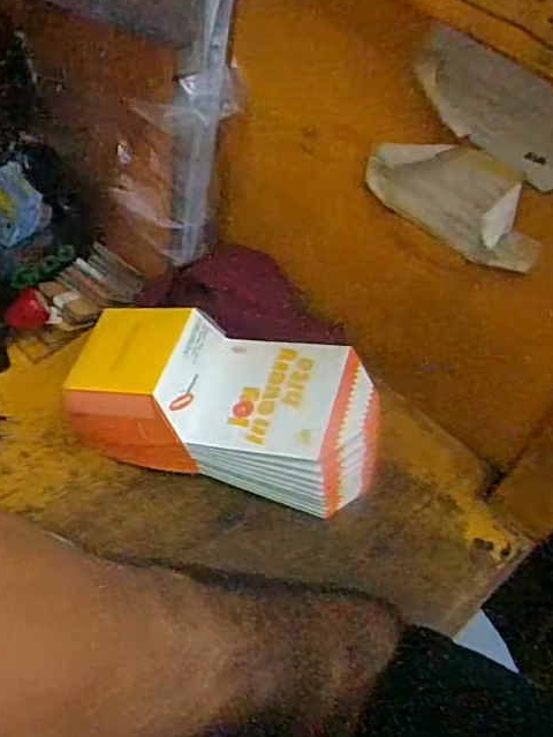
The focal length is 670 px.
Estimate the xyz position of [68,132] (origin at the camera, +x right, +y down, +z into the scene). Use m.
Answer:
(-0.192, -0.217, 0.623)

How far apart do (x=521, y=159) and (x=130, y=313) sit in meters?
0.313

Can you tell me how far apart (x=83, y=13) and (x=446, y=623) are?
0.588m

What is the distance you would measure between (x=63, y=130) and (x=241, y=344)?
0.879ft

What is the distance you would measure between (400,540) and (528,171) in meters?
0.299

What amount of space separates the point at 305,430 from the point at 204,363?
104 mm

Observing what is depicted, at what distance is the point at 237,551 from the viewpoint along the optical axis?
0.550 metres

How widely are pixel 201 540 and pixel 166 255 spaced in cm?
26.9

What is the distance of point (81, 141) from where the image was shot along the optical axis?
2.026 feet

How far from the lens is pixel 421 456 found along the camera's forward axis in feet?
1.951

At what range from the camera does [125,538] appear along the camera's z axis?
0.534 m

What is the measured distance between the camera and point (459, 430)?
0.594m

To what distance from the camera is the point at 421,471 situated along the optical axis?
0.590m

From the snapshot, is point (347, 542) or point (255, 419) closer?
point (255, 419)

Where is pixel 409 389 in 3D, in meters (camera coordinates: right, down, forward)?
(0.119, 0.020, 0.618)

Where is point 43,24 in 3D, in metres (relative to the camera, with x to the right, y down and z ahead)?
(-0.209, -0.306, 0.606)

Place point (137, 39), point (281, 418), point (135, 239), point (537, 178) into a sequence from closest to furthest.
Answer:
point (537, 178) < point (281, 418) < point (137, 39) < point (135, 239)

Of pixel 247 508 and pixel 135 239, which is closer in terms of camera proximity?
pixel 247 508

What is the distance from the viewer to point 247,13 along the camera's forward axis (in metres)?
0.566

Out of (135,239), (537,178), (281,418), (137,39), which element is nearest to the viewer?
(537,178)

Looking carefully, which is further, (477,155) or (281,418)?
(281,418)

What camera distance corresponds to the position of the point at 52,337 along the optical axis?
626mm

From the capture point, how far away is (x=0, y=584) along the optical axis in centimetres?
16.3
